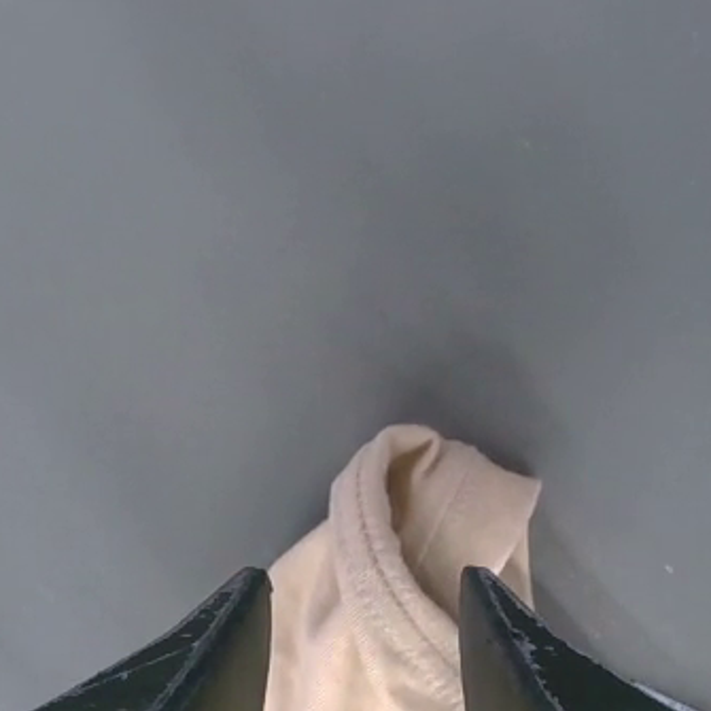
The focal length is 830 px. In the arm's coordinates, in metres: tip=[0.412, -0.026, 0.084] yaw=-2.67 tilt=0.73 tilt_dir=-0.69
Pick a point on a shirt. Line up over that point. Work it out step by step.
Shirt: at (417, 512)
Spot straight below the gripper: (408, 542)
Offset right in the image ≈ -0.002 m
Offset up in the image ≈ 0.003 m
Image right, in the arm's axes = (cos(yaw), sin(yaw)) = (cos(-2.67), sin(-2.67)) = (-0.891, -0.454)
Image up, in the arm's axes = (-sin(yaw), cos(yaw)) = (0.454, -0.891)
Move = offset right · image right + offset up · image up = -0.002 · (-0.891, -0.454) + 0.003 · (0.454, -0.891) = (0.003, -0.002) m
Target = tip + move = (0.412, -0.026) + (0.003, -0.002) = (0.415, -0.028) m
Distance to move = √(0.003² + (-0.002)²) = 0.004 m
Lined up before the move (within 0.02 m)? 0.004 < 0.02, so yes
